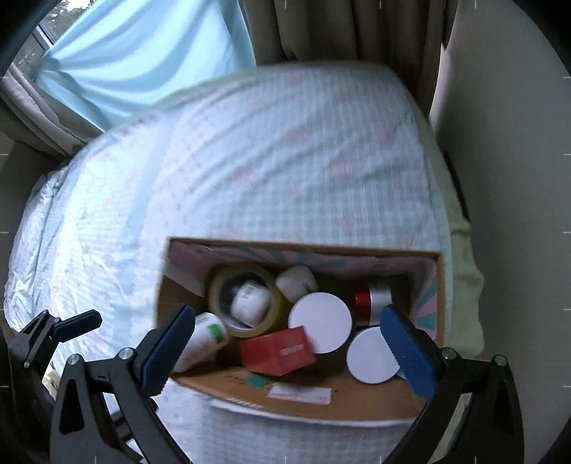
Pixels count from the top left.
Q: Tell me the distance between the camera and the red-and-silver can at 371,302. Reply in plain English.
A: I'd say 8.5 inches.
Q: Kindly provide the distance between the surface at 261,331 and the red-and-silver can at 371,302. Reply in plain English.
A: Close to 5.1 inches.
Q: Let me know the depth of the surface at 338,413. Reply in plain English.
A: 6.1 inches from the camera.
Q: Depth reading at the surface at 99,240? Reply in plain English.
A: Estimated at 16.3 inches.
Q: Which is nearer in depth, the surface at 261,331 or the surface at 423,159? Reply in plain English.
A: the surface at 261,331
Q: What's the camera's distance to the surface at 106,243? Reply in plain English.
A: Roughly 15.9 inches from the viewpoint.
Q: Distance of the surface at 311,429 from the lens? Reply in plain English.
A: Looks like 8.6 inches.
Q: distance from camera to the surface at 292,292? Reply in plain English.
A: 9.8 inches, roughly.
